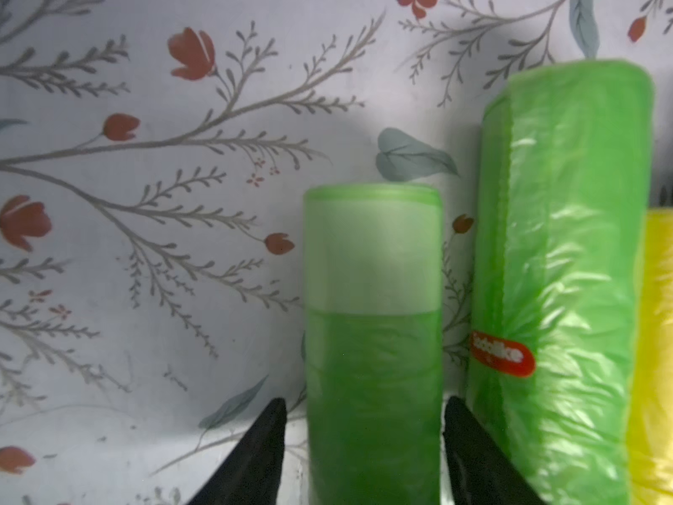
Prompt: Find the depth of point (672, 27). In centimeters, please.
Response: 10.0

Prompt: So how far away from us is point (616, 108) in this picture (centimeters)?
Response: 6.4

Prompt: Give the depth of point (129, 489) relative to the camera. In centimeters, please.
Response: 10.6

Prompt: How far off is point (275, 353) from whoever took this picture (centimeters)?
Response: 10.5

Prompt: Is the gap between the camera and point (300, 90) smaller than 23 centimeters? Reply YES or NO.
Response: YES

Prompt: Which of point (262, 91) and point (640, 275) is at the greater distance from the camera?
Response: point (262, 91)

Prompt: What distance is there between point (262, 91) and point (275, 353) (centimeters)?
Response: 8.6

